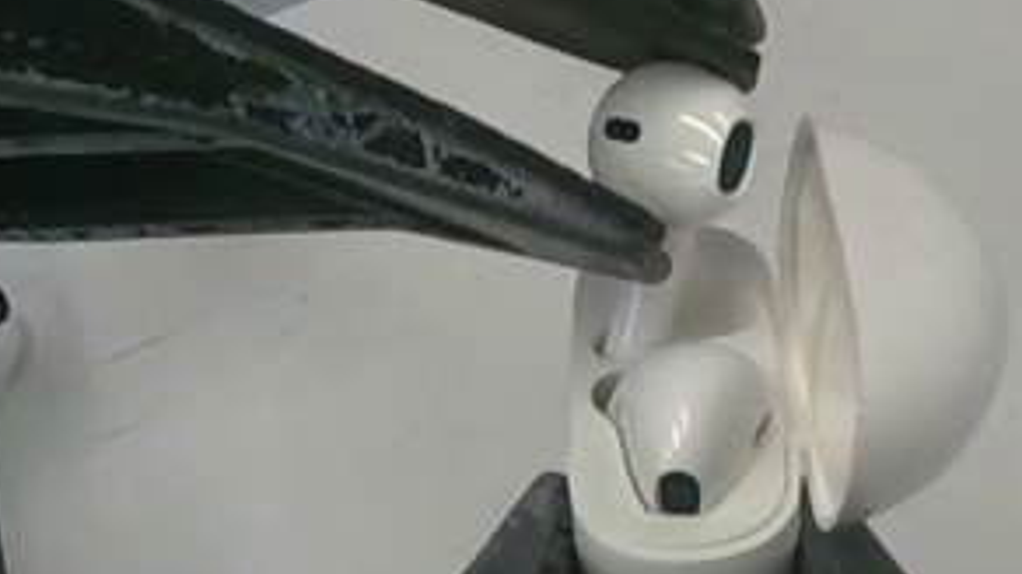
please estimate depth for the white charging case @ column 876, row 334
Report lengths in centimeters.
11.2 centimeters
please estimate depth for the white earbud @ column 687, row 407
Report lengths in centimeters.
11.8 centimeters
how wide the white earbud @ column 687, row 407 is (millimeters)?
13 millimeters
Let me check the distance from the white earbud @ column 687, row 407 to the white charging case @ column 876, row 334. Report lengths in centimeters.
1.8 centimeters
